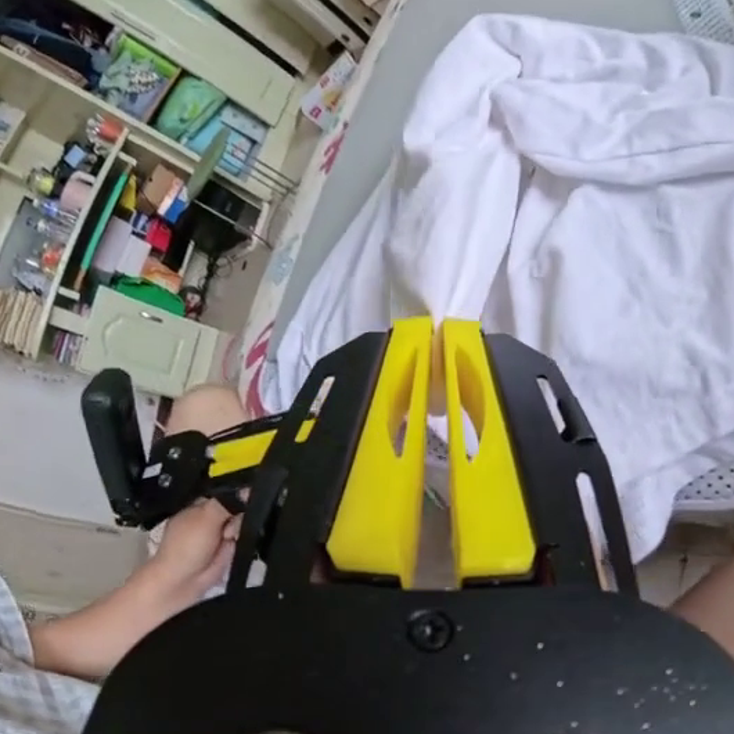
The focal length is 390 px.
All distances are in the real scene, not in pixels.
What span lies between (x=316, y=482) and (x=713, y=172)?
11.77 inches

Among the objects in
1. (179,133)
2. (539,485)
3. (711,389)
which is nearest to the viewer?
(539,485)

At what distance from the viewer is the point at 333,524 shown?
6.9 centimetres

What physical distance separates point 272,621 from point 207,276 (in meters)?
3.124

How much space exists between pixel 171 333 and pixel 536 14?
2.384m

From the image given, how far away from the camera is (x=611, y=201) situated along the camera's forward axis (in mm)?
225

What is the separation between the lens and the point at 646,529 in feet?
0.558

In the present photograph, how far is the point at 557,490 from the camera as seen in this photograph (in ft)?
0.216

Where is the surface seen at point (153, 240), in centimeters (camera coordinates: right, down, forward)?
(-148.5, -81.4, 238.4)

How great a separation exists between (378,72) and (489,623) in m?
0.753

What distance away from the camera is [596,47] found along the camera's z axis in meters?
0.242

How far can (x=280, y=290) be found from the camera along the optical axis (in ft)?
1.841

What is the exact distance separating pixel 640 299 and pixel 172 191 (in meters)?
2.601

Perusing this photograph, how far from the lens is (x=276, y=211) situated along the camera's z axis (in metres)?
2.357

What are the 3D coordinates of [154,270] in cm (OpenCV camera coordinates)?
(-144.8, -60.5, 239.2)

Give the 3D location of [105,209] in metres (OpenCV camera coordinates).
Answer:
(-1.583, -0.866, 1.934)

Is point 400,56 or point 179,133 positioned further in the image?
point 179,133

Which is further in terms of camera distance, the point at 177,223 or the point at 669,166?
the point at 177,223

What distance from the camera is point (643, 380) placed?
0.636 ft

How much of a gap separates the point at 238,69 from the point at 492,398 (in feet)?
10.238

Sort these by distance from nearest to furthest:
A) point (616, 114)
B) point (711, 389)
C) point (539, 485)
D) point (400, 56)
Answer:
point (539, 485), point (711, 389), point (616, 114), point (400, 56)

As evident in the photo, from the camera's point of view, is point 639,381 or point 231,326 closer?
point 639,381

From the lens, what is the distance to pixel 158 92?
6.363 feet
